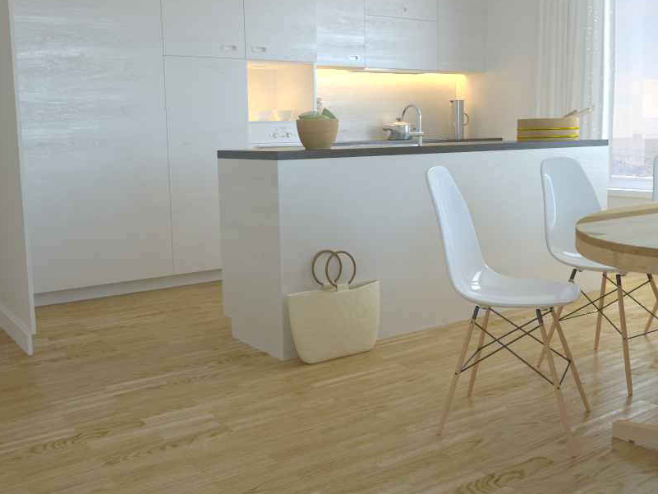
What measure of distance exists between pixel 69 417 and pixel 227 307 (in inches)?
46.3

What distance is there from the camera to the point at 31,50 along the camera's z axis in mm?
4230

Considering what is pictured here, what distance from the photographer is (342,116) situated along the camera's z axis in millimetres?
6250

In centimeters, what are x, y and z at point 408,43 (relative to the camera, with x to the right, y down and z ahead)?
(67, -172, 608)

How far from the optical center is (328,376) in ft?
10.2

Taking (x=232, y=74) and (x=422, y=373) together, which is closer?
(x=422, y=373)

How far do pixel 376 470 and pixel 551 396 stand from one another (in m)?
0.92

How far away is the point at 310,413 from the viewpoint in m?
2.71

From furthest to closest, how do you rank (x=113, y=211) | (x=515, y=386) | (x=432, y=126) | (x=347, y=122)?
(x=432, y=126) > (x=347, y=122) > (x=113, y=211) > (x=515, y=386)

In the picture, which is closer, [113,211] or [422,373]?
[422,373]

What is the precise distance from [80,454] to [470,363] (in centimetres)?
167

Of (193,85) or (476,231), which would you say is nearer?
(476,231)

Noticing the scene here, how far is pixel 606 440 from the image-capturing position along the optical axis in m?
2.42

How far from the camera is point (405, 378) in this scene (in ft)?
10.0

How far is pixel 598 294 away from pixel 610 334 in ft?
2.98

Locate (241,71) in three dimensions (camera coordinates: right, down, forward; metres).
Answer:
(-0.61, -1.22, 5.01)

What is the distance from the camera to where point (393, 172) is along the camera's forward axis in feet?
11.7

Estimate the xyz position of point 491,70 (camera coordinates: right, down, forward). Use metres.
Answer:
(1.48, -1.61, 6.57)

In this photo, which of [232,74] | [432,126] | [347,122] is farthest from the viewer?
[432,126]

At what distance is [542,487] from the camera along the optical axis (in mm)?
2116

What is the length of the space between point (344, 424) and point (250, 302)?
110 cm

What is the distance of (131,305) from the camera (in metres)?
4.49

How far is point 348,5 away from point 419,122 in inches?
93.6
